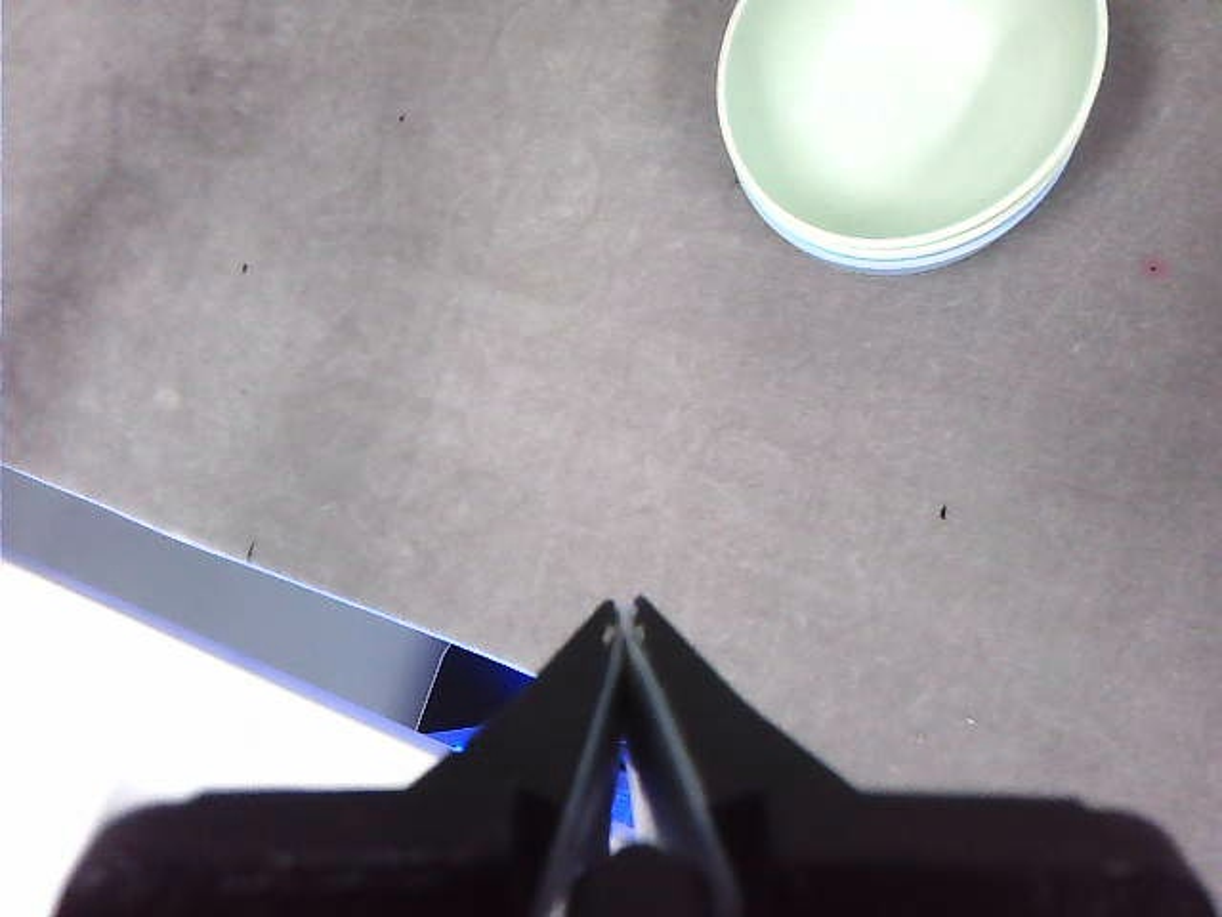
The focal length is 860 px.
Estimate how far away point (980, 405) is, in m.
0.37
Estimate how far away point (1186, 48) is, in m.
0.37
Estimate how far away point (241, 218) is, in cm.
49.2
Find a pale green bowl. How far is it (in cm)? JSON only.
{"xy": [888, 125], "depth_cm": 39.7}
